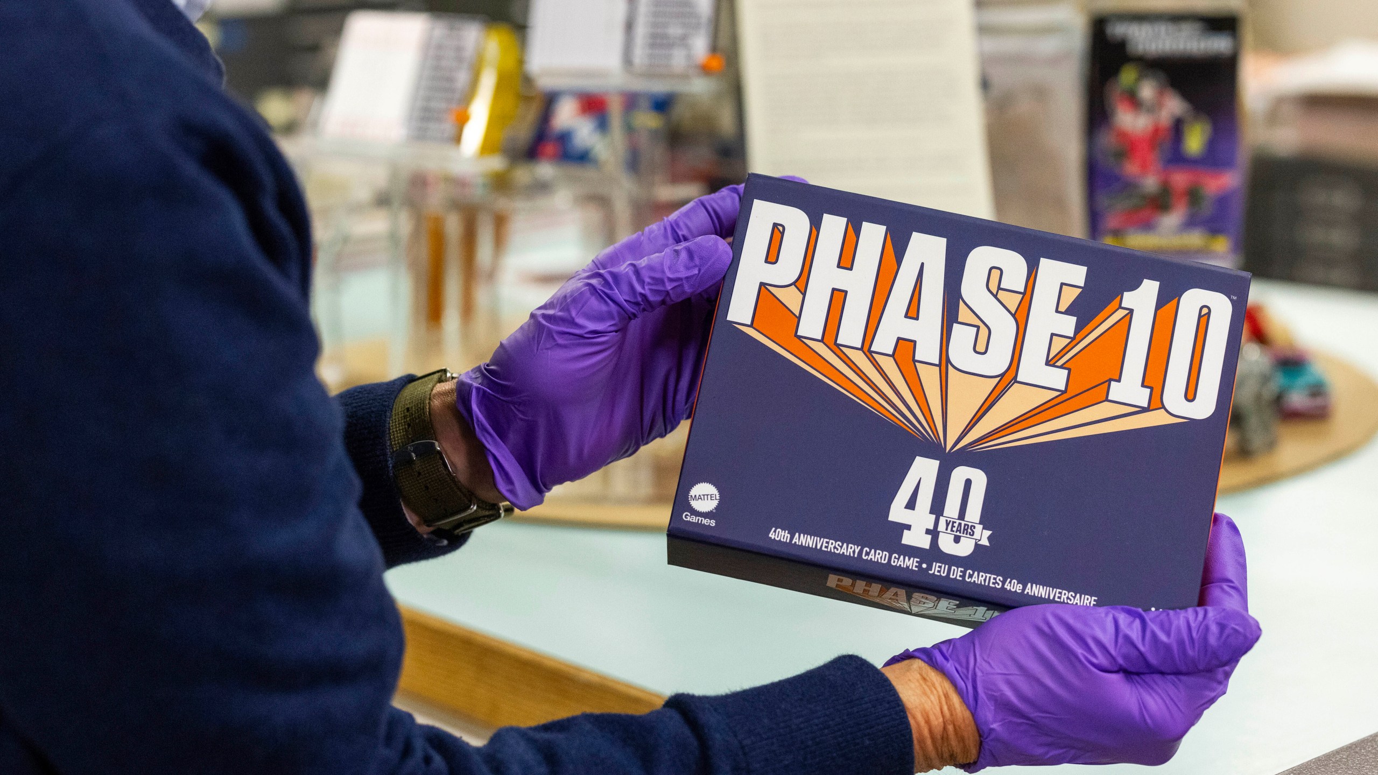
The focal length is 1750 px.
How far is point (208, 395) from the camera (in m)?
0.526
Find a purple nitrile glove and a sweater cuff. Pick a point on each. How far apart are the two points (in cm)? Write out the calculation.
Purple nitrile glove: at (1101, 672), depth ~ 63.4 cm
Sweater cuff: at (380, 474), depth ~ 72.2 cm
Gap in the image plane ~ 28.5 cm
Depth gap = 72.2 - 63.4 = 8.8 cm
Straight-line distance = sqrt(gap in the image plane**2 + depth gap**2) = sqrt(28.5**2 + 8.8**2) = 29.8 cm
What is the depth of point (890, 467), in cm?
66.6
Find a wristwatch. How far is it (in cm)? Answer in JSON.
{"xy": [431, 466], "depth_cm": 72.1}
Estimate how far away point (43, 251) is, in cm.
52.0
